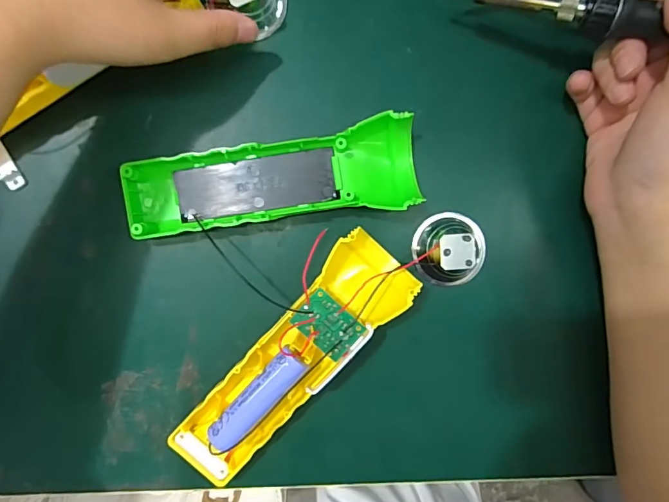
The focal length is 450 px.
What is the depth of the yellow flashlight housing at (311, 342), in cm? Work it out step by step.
Opposite edges: (390, 254), (195, 469)
Actual size ~ 16.5 cm
Size in the image = sqrt((390 - 195)**2 + (469 - 254)**2) = 290 px
Depth = focal length * actual size / size in the image = 450 * 16.5 / 290 = 25.6 cm
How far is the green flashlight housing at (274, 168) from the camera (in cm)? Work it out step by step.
Opposite edges: (122, 193), (414, 160)
Actual size ~ 16.7 cm
Size in the image = sqrt((414 - 122)**2 + (193 - 160)**2) = 294 px
Depth = focal length * actual size / size in the image = 450 * 16.7 / 294 = 25.6 cm
